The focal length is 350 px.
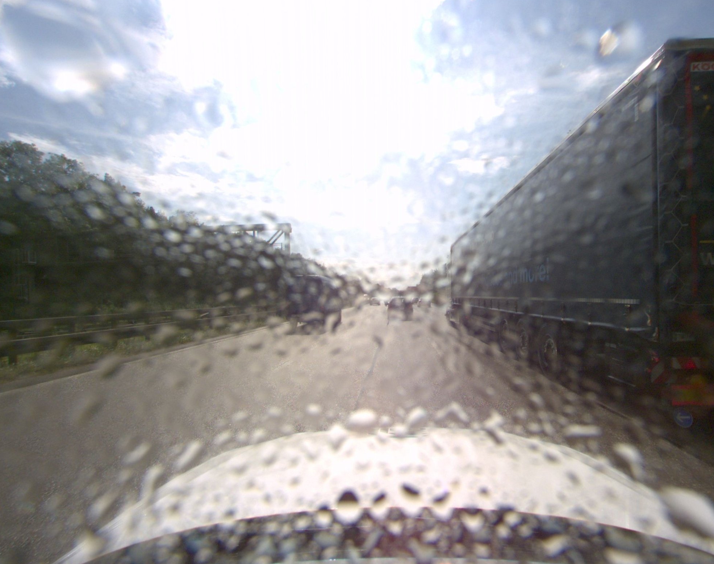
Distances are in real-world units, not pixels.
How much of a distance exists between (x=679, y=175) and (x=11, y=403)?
917 centimetres

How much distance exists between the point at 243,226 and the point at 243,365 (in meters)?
25.0

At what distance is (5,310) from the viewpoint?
105 feet

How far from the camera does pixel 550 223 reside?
5.72 metres

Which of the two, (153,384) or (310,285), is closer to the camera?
(153,384)

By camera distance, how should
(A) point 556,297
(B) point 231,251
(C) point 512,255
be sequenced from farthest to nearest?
(B) point 231,251 → (C) point 512,255 → (A) point 556,297

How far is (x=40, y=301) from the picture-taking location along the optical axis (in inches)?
1499

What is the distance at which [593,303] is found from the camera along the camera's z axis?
4.44 meters

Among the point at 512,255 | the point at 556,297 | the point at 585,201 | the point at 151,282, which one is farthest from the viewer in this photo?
the point at 151,282

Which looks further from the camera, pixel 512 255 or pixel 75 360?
pixel 75 360

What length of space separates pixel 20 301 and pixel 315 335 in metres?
33.4

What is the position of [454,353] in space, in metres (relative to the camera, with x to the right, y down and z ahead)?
(2.70, 1.94, 9.33)

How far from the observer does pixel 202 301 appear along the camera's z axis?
6309 cm

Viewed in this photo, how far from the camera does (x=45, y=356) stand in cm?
943

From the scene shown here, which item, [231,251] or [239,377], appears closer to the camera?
[239,377]

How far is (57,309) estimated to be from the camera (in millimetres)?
36978

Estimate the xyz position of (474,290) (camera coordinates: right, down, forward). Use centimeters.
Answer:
(409, 29, 1172)

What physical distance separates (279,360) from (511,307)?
5817mm

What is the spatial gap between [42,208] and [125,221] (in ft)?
49.0

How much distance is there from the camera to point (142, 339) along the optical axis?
495 inches

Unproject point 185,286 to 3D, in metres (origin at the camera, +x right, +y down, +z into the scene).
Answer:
(-30.47, 0.89, 67.11)

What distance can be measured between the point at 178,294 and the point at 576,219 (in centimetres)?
6462

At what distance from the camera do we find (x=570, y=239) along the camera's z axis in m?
5.12
